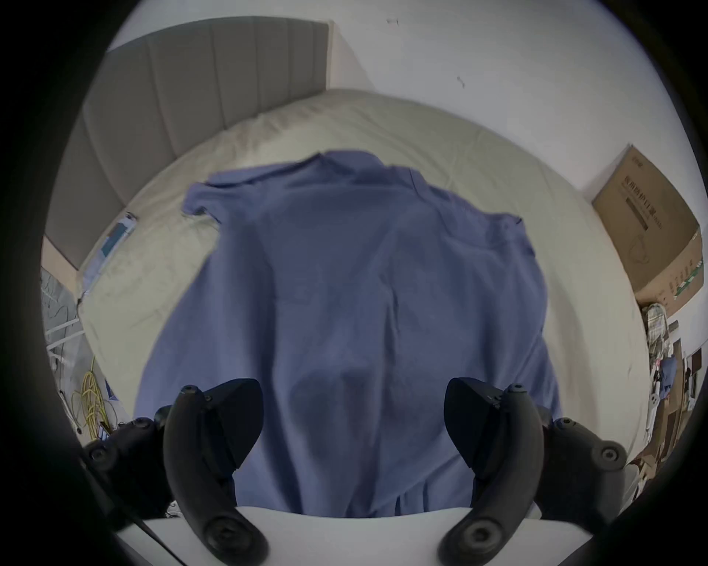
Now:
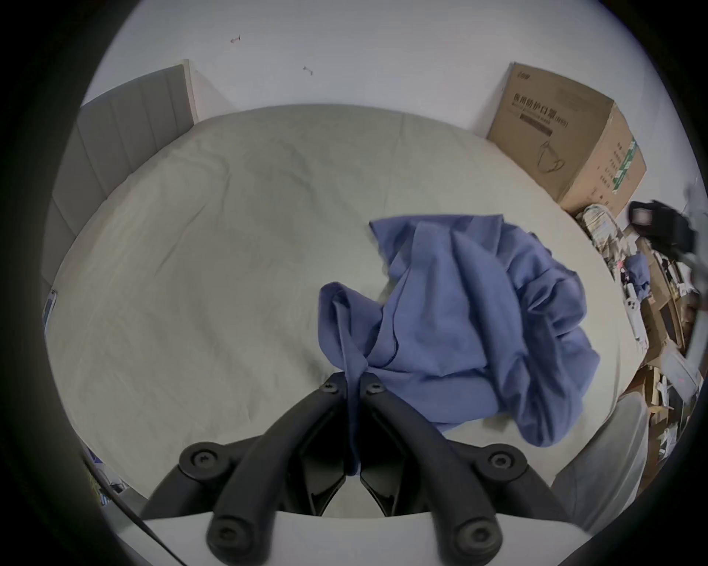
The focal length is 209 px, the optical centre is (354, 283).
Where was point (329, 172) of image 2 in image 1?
[533, 225]
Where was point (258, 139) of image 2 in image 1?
[445, 143]
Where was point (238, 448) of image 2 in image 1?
on the gripper
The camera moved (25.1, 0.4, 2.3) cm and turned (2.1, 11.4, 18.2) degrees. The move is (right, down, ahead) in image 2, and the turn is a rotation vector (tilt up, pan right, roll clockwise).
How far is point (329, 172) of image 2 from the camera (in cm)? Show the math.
In image 1: (533, 225)
Lens distortion: too large to triangulate
Depth by eye ≈ 30.5 cm
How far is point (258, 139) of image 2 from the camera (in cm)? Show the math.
In image 1: (445, 143)
Lens distortion: too large to triangulate
Depth by eye ≈ 38.9 cm
